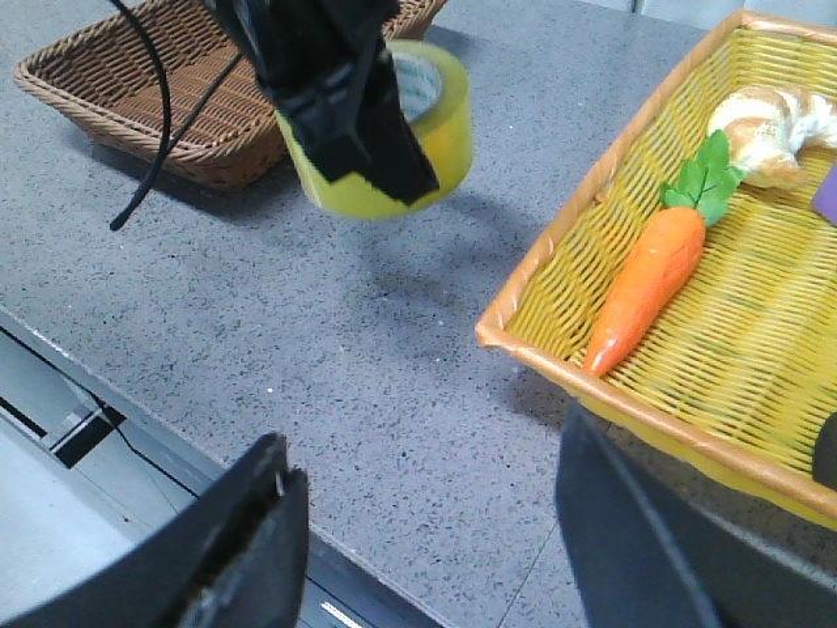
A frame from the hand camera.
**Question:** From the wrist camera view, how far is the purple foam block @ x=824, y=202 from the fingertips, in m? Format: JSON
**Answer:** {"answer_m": 0.44}

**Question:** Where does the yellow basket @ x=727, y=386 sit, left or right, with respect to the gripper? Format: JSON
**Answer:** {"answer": "right"}

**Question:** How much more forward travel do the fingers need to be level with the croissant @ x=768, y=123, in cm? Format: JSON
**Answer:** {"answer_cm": 36}

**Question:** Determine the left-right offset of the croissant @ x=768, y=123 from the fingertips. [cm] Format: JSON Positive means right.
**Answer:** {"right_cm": 24}

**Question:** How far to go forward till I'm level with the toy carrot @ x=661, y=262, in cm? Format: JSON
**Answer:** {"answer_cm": 27}

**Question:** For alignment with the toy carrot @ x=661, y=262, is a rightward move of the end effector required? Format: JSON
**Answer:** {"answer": true}

